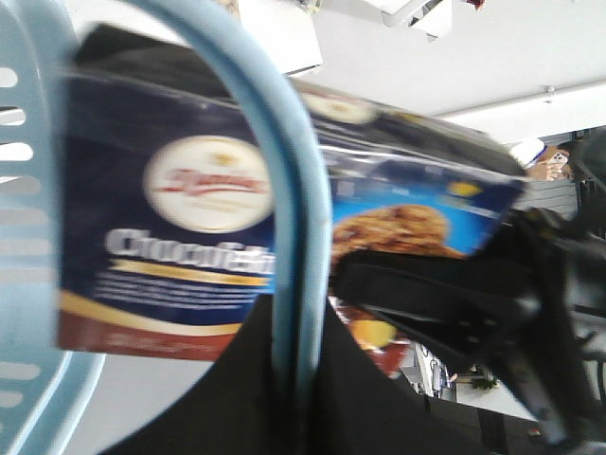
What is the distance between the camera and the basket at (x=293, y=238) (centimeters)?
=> ~9.5 cm
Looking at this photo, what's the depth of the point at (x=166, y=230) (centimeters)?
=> ~14.4 cm
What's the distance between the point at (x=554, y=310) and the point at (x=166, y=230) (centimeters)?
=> ~17.4 cm
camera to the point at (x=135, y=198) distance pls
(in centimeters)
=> ~13.8 cm
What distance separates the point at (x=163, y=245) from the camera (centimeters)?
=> ~14.6 cm
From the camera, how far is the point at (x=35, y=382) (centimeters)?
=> ~26.1 cm
